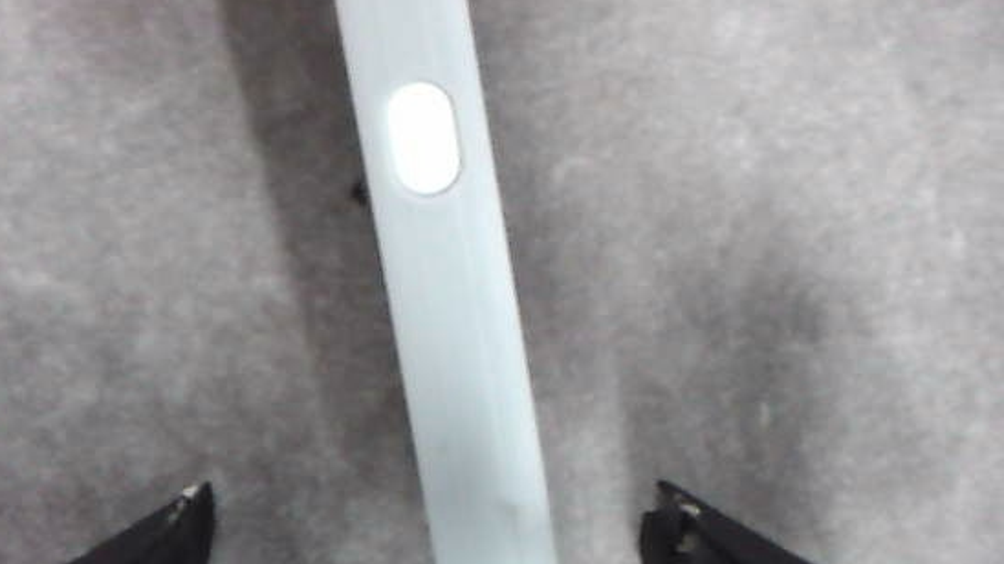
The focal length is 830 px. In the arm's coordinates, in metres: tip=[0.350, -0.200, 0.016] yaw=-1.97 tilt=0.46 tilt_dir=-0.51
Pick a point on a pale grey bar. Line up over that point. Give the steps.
Pale grey bar: at (466, 418)
Spot straight below the gripper: (431, 513)
Offset right in the picture ≈ 0.005 m
Offset up in the picture ≈ 0.015 m
Picture right, in the arm's axes = (cos(yaw), sin(yaw)) = (cos(-1.97), sin(-1.97)) = (-0.389, -0.921)
Picture up, in the arm's axes = (-sin(yaw), cos(yaw)) = (0.921, -0.389)
Move = offset right × picture right + offset up × picture up = 0.005 × (-0.389, -0.921) + 0.015 × (0.921, -0.389) = (0.012, -0.010) m
New position = tip + move = (0.350, -0.200) + (0.012, -0.010) = (0.362, -0.210) m
Length of the move = √(0.012² + (-0.010)²) = 0.016 m
Lined up to begin with (within 0.02 m)? 0.016 < 0.02, so yes
